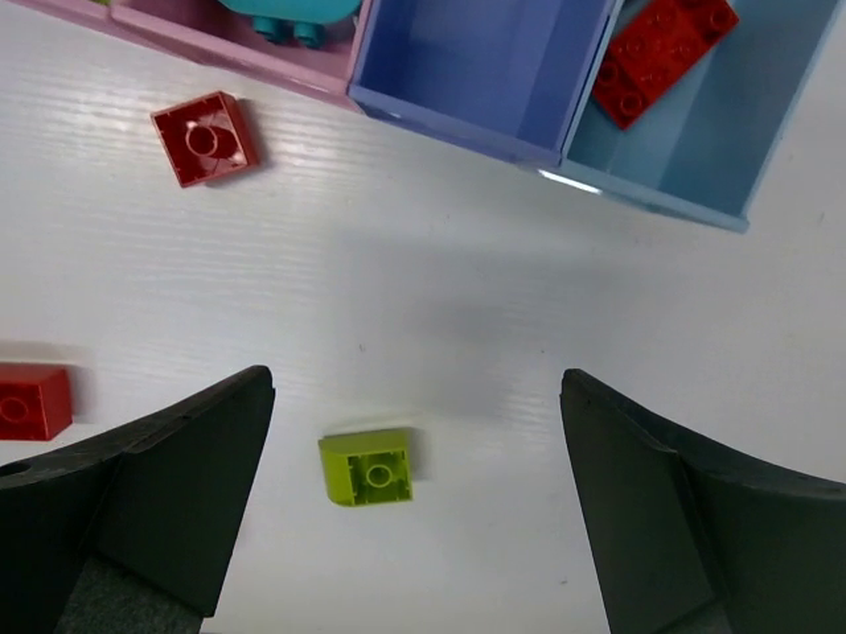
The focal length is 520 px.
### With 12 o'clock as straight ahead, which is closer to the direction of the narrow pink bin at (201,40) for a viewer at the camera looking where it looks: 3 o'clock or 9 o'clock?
9 o'clock

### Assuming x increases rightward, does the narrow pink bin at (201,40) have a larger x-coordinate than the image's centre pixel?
no

